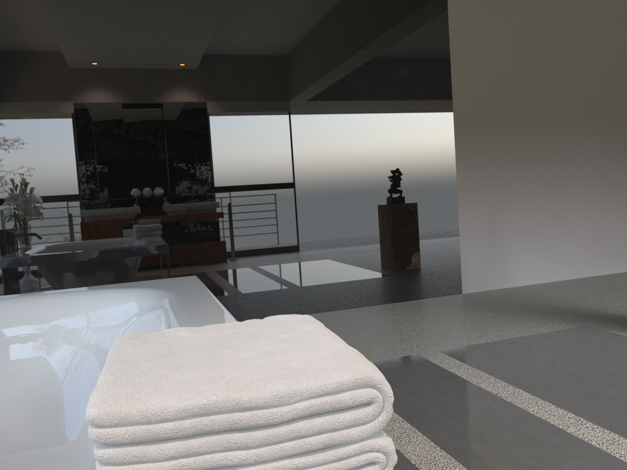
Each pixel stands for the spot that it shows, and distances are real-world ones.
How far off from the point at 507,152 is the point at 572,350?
207cm

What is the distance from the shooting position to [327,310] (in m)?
3.85

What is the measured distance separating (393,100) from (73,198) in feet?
7.46

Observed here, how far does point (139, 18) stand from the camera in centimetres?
340

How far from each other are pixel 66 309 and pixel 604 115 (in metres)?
4.39

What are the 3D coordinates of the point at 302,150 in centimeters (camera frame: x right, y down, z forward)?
(-8, -54, 376)

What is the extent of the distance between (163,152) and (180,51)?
2.16 ft

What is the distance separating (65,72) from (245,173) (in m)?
1.24

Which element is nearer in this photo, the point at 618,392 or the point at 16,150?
the point at 618,392

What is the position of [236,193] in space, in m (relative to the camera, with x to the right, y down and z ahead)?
(-0.51, -0.24, 3.63)

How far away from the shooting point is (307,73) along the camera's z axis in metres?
3.75

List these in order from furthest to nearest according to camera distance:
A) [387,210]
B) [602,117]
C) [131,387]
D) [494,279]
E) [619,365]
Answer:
1. [602,117]
2. [494,279]
3. [387,210]
4. [619,365]
5. [131,387]

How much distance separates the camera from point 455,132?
13.5 ft

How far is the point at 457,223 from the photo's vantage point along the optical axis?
4.16 metres

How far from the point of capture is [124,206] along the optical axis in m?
3.41

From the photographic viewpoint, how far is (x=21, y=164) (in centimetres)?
323

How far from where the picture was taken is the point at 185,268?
11.6 ft

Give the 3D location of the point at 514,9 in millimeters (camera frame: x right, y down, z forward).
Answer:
(1570, -1724, 4251)

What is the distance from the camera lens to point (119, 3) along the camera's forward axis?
336cm

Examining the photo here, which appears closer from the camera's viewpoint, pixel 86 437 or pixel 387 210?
pixel 86 437

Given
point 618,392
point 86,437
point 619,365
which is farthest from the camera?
point 619,365

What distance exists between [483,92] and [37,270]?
3379mm

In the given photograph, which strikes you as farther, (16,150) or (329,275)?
(329,275)
